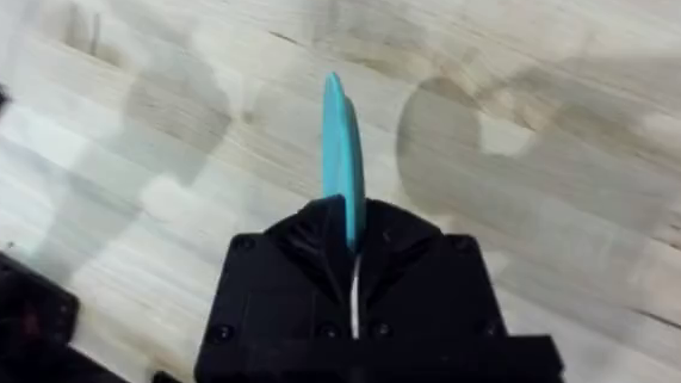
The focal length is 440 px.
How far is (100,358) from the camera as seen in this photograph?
55.3 centimetres

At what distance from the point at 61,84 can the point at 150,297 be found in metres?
0.26

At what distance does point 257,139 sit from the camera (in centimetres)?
43.1

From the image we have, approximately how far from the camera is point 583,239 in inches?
13.95

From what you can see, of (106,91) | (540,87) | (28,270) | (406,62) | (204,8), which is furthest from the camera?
(28,270)

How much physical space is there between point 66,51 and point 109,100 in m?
0.08

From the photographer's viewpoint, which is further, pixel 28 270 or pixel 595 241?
pixel 28 270

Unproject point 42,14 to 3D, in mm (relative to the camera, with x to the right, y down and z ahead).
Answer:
(-332, -197, 487)

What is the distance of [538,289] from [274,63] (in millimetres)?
311

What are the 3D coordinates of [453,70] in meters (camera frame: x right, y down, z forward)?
(0.095, -0.101, 0.360)

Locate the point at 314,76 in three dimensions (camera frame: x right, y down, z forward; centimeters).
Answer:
(-2.4, -10.6, 39.9)

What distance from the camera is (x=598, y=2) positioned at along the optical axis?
12.52 inches

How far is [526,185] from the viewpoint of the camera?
0.36 m

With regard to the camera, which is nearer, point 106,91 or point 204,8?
point 204,8

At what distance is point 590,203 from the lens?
1.139ft

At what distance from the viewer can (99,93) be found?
481 mm

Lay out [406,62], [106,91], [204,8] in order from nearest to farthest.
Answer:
1. [406,62]
2. [204,8]
3. [106,91]

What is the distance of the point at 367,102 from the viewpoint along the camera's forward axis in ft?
1.27

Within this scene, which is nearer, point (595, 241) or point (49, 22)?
point (595, 241)

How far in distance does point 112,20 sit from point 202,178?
0.627 ft

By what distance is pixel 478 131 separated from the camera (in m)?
0.36

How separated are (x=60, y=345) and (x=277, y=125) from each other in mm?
415

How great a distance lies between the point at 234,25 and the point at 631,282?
414mm
